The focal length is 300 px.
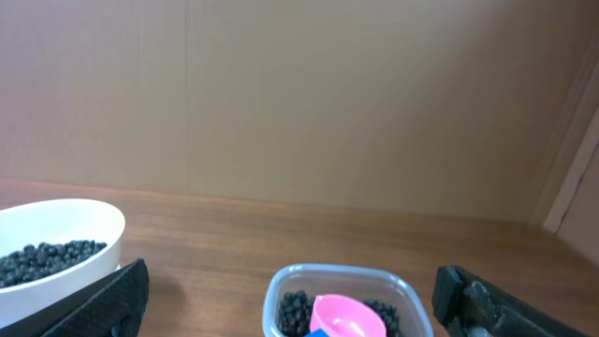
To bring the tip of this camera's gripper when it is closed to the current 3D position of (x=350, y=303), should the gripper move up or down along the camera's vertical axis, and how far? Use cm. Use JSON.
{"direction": "down", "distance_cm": 11.4}

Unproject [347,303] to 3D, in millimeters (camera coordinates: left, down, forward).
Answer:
(-56, 149, 332)

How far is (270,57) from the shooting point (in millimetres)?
557

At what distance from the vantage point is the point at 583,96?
0.570 meters

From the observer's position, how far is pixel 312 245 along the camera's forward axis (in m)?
0.520

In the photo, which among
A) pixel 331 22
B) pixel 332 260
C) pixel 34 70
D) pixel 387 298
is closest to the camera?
pixel 387 298

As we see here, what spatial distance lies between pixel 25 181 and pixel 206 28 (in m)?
0.519

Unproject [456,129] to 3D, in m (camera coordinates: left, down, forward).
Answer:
(-0.316, -0.075, 0.596)

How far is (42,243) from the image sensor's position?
37.8 cm

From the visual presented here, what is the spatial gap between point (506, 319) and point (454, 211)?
664 millimetres

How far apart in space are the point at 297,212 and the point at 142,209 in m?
0.301

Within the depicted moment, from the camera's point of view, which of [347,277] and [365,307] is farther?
[347,277]

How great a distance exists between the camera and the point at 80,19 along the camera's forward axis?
0.542 m

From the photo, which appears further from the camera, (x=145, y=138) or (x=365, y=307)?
(x=145, y=138)

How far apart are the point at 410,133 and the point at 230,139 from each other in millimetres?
359

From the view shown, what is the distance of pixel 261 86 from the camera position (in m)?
0.576

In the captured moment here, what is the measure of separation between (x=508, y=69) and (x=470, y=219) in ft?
1.025

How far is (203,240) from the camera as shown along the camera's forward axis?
50.9 cm

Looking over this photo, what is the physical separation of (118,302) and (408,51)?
586 mm

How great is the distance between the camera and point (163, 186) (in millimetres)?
655

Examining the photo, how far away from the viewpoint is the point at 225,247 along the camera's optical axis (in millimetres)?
494

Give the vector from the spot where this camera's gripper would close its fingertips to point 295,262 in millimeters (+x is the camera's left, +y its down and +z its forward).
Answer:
(2, 113, 378)

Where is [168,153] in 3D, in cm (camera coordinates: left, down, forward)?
(26.4, -3.1, 62.8)

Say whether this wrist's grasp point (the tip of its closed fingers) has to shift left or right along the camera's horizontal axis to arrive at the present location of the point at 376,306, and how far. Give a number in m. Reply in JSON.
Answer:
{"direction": "right", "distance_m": 0.091}

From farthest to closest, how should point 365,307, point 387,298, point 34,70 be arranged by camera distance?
point 34,70 → point 387,298 → point 365,307

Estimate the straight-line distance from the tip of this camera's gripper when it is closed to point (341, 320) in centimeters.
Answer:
26.3

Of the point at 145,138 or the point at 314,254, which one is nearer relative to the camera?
the point at 314,254
